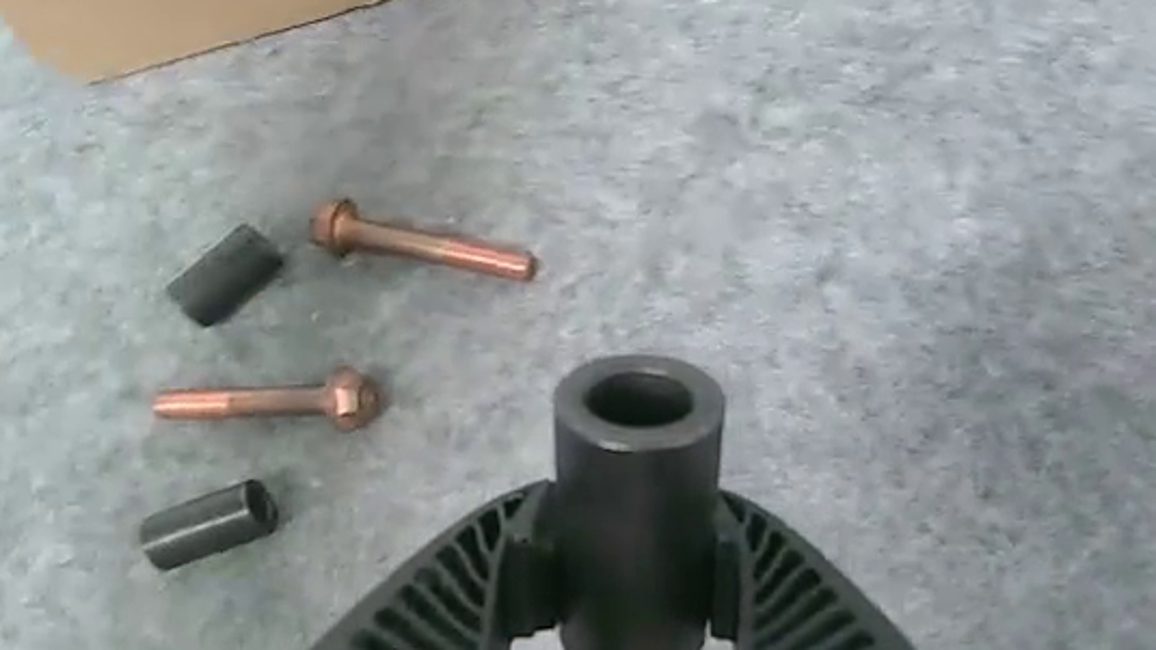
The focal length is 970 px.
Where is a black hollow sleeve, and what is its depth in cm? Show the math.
Location: (240, 264)
Opposite edges: (184, 313), (267, 242)
Apparent size = √((267 - 184)² + (313 - 242)²) = 109 px
Real size ≈ 3.4 cm
Depth = focal length · real size / apparent size = 970 · 3.4 / 109 = 30.3 cm
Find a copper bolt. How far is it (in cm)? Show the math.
Location: (340, 232)
Opposite edges: (312, 218), (528, 280)
Apparent size = √((528 - 312)² + (280 - 218)²) = 225 px
Real size ≈ 7.4 cm
Depth = focal length · real size / apparent size = 970 · 7.4 / 225 = 31.9 cm
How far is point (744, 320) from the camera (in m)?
0.305
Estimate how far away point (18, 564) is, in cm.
30.7
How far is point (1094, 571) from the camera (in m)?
0.268
